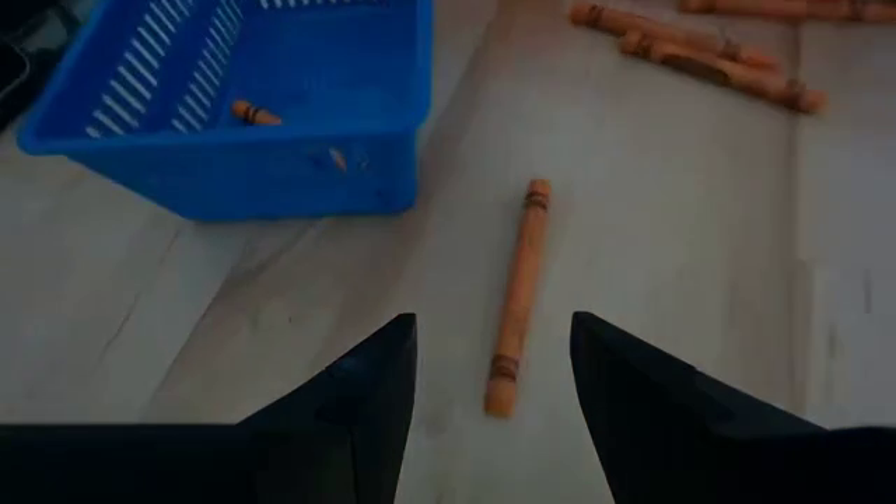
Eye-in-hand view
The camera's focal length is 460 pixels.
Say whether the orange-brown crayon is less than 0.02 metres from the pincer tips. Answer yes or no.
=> no
